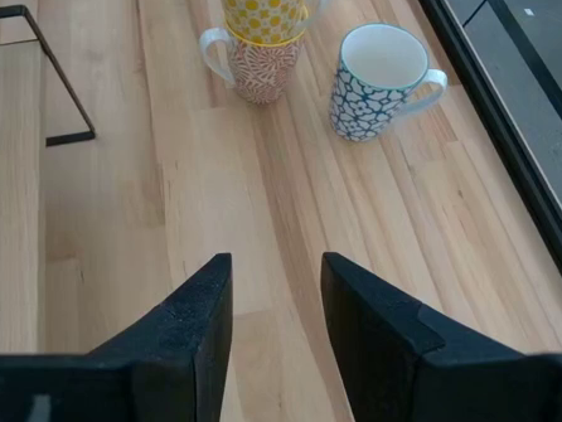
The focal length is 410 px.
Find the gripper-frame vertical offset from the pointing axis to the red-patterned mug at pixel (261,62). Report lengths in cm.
up 4.0
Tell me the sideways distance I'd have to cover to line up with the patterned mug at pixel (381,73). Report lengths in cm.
right 12.8
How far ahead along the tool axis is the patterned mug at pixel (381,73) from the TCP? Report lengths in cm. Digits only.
33.7
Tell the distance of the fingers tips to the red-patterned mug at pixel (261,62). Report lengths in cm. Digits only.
35.0
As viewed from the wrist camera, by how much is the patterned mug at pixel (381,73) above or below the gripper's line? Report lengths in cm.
up 3.0
